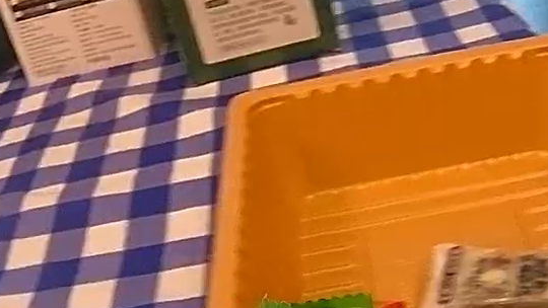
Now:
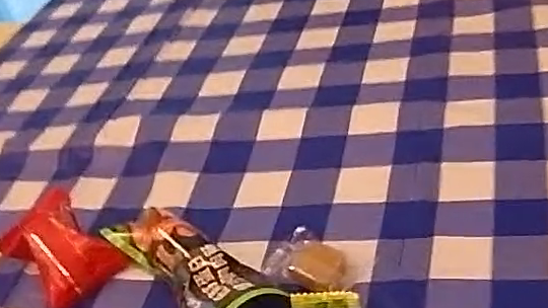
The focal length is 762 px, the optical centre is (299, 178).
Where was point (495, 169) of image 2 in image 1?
[49, 240]
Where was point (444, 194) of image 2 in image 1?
[10, 263]
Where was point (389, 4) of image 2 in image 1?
[20, 111]
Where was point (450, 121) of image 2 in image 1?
[27, 205]
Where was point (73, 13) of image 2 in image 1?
out of view
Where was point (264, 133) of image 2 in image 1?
out of view
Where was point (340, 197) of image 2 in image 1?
out of view
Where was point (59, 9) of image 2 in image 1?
out of view
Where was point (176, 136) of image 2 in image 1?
out of view
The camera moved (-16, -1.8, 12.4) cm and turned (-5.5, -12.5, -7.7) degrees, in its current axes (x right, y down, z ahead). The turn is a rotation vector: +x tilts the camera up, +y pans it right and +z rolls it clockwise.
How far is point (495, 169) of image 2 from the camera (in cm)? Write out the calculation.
Same point in image 1: (49, 240)
Lens distortion: too large to triangulate
Depth: about 38.8 cm
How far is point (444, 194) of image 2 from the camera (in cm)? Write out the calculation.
Same point in image 1: (10, 263)
Lens distortion: too large to triangulate
Depth: about 38.4 cm
